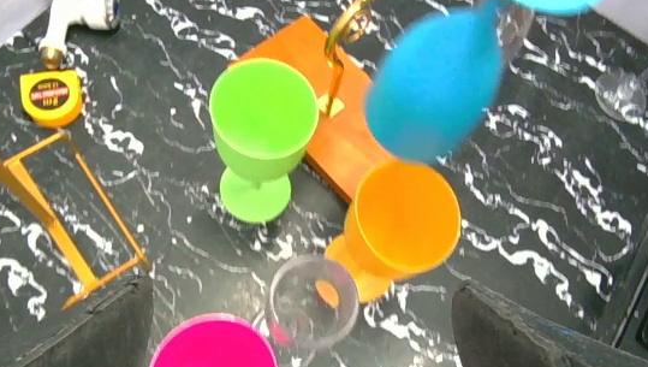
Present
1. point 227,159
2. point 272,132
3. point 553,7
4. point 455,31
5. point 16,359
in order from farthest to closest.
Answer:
point 272,132, point 227,159, point 455,31, point 553,7, point 16,359

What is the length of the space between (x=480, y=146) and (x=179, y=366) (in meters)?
0.42

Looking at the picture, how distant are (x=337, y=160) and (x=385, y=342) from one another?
7.64 inches

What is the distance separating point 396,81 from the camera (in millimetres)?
342

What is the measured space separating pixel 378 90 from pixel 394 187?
0.09 meters

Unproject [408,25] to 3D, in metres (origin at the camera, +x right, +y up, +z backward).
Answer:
(0.105, 0.196, -0.671)

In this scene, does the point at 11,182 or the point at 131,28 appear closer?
the point at 11,182

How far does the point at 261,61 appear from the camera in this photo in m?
0.42

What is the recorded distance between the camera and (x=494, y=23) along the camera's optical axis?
0.993ft

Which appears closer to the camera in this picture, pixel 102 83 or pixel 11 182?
pixel 11 182

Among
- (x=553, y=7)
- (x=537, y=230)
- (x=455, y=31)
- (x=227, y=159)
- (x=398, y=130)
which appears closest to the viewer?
(x=553, y=7)

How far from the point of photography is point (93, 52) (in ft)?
1.92

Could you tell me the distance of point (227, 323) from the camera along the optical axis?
1.105 ft

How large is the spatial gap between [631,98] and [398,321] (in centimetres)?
43.2

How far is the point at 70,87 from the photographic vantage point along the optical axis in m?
0.54

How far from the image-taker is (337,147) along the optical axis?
0.56 m

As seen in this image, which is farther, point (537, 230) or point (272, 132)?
point (537, 230)

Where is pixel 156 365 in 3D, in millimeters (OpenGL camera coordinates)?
(-107, -116, -320)

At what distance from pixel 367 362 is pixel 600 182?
35.8 centimetres

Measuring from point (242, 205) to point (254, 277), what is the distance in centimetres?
7.6

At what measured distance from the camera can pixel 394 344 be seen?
510 mm

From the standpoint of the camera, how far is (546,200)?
603 mm

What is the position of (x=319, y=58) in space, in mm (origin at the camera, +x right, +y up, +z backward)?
(-6, 141, -605)
